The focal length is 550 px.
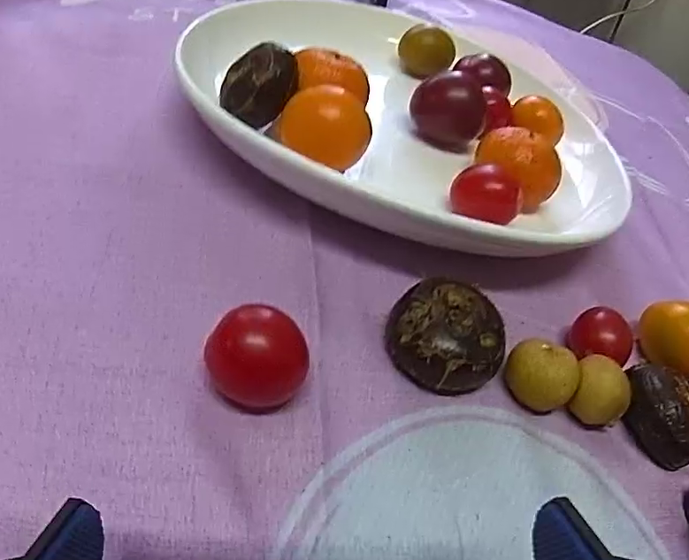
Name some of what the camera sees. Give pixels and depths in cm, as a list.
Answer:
- lone red tomato [255,356]: 15.0 cm
- white oval plate [413,215]: 19.3 cm
- dark brown fruit [446,334]: 17.8 cm

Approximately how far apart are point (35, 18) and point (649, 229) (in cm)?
44.5

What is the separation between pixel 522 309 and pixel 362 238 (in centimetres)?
7.6

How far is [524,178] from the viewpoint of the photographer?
251mm

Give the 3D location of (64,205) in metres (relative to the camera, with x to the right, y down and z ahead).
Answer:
(-0.113, -0.033, 0.200)

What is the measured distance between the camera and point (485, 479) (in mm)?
165

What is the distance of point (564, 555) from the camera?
9.3 cm

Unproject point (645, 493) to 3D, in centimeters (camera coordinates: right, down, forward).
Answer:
(12.0, 7.9, 17.8)

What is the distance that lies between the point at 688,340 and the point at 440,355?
0.424 feet

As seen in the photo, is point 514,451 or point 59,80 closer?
point 514,451

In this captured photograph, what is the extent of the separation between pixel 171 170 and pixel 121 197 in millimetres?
28

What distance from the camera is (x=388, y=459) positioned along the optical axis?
162mm

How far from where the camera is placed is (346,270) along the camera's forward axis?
0.213 meters

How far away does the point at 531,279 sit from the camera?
24.4 centimetres

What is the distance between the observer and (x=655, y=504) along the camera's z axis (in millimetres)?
175

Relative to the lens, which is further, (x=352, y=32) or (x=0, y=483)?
(x=352, y=32)

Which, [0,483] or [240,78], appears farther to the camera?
[240,78]

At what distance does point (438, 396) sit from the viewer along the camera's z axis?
7.23 inches
